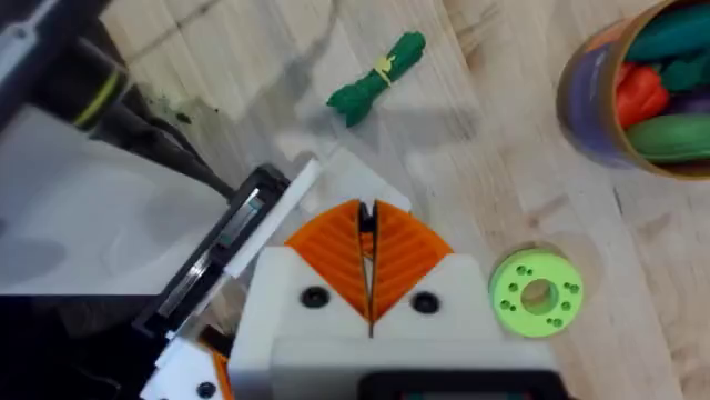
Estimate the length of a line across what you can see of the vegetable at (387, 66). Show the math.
Real size ≈ 9.9 cm
Endpoints: (340, 114), (421, 33)
Apparent size = √((421 − 340)² + (114 − 33)²) = 115 px
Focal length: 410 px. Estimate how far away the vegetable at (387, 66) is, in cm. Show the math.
Depth = focal length × real size ÷ apparent size = 410 × 9.9 ÷ 115 = 35.3 cm
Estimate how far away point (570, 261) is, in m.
0.412
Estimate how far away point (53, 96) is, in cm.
9.8
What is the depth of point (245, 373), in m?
0.107
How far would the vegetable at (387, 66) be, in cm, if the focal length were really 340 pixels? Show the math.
Depth = focal length × real size ÷ apparent size = 340 × 9.9 ÷ 115 = 29.3 cm
